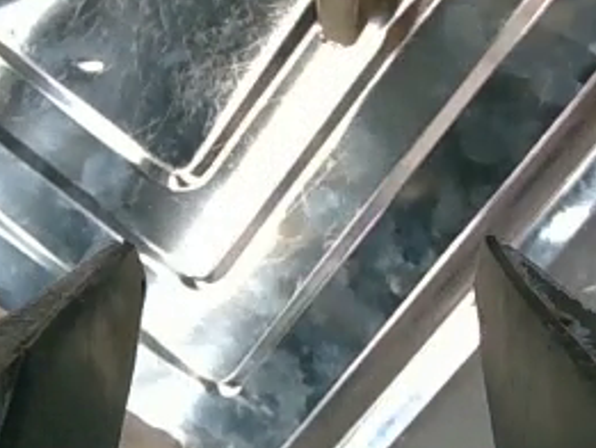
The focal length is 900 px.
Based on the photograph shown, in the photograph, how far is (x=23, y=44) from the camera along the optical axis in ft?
0.82

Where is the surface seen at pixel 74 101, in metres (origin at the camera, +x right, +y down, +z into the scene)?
(-0.063, -0.035, 0.252)

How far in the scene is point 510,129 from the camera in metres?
0.23

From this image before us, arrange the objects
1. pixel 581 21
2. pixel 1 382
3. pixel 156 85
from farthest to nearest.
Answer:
pixel 156 85 → pixel 581 21 → pixel 1 382

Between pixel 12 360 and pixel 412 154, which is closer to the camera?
pixel 12 360

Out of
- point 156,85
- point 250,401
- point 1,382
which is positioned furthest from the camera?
point 250,401

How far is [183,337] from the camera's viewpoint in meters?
0.27

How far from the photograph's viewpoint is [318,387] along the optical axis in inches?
10.19

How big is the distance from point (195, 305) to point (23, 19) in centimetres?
9.4

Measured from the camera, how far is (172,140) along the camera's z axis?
9.76 inches

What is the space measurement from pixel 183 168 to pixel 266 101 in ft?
0.10

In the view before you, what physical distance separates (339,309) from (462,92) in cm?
6.9

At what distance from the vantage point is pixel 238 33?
23.5 centimetres

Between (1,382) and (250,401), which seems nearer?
(1,382)

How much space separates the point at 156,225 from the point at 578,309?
163 mm

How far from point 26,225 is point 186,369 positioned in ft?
0.21

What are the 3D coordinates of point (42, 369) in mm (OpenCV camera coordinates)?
(-27, 15, 98)

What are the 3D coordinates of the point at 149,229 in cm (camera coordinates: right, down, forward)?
(-4.2, 0.1, 25.7)

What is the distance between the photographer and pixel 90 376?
0.383 feet

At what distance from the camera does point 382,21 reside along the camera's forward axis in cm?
22.5

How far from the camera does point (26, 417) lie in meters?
0.09

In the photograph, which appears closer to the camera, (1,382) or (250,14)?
(1,382)

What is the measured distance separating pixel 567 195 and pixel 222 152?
0.302 ft
